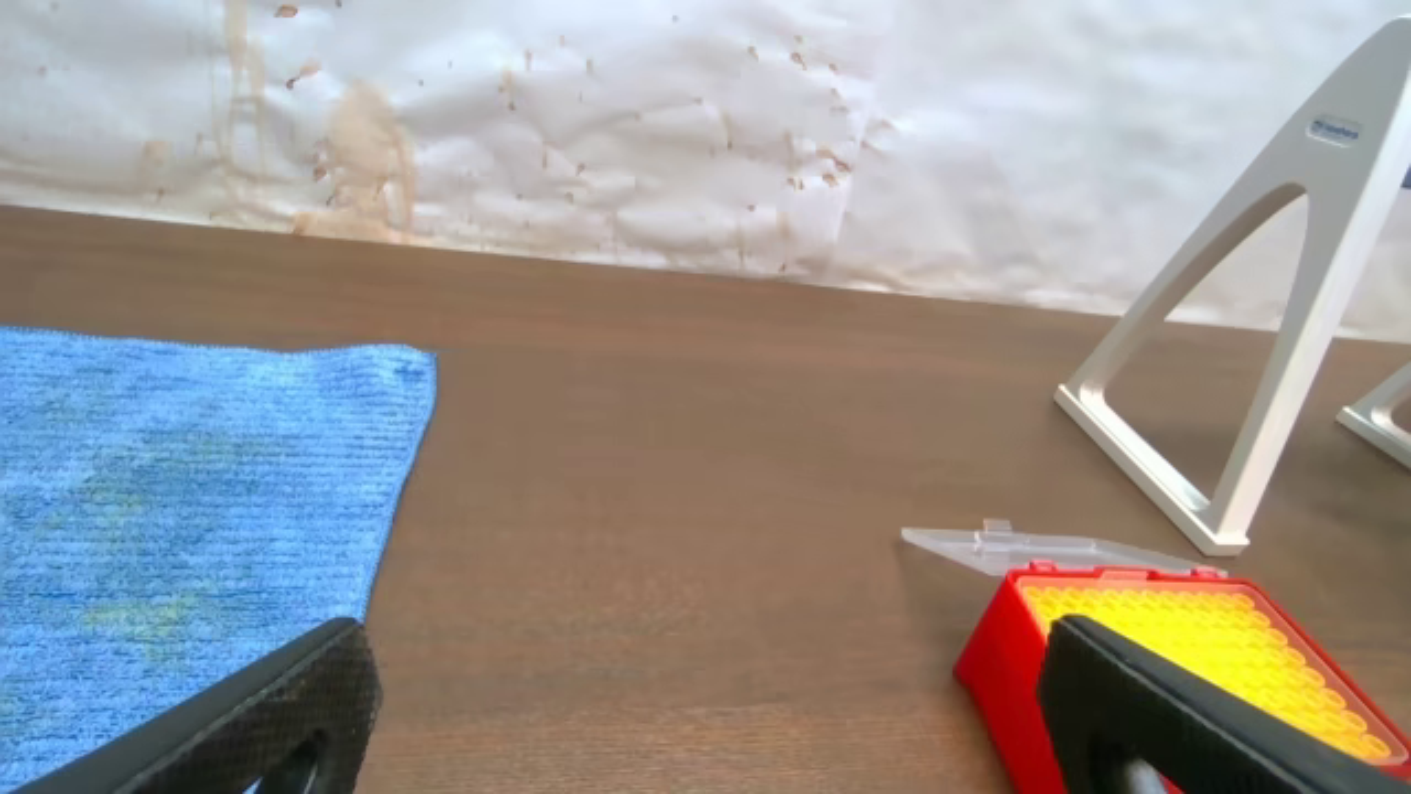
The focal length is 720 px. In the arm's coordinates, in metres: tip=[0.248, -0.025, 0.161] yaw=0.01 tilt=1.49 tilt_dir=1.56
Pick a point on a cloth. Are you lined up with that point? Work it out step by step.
Cloth: pixel (179, 530)
Where the gripper would land if lowered vertically: below the picture
Gap right in the picture ≈ -0.199 m
Gap up in the picture ≈ 0.149 m
Picture right, in the arm's axes = (cos(yaw), sin(yaw)) = (cos(0.01), sin(0.01)) = (1.000, 0.010)
Picture up, in the arm's axes = (-sin(yaw), cos(yaw)) = (-0.010, 1.000)
Move = gap right × picture right + gap up × picture up = -0.199 × (1.000, 0.010) + 0.149 × (-0.010, 1.000) = (-0.200, 0.147) m
Target = tip + move = (0.248, -0.025) + (-0.200, 0.147) = (0.048, 0.122) m
Length of the move = √((-0.200)² + 0.147²) = 0.248 m
Lined up (within 0.02 m)? 0.248 ≥ 0.02, so no
